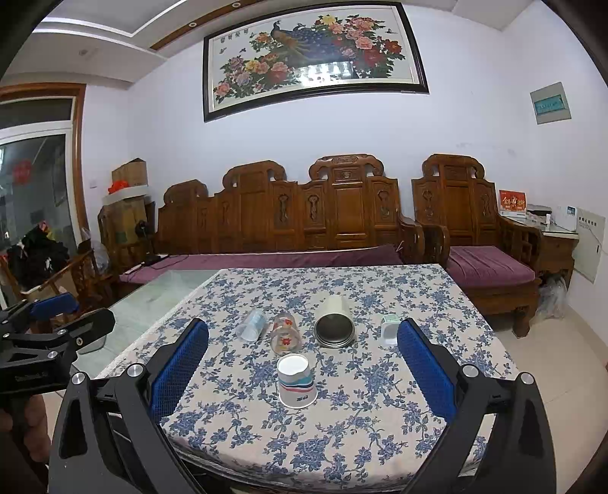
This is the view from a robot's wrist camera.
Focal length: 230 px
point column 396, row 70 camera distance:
1.22 metres
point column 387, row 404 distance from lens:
0.33 metres
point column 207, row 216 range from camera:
1.83 metres
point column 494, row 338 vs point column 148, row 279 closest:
point column 494, row 338
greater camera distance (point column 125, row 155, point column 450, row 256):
point column 125, row 155
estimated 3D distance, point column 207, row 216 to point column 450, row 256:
1.80 metres
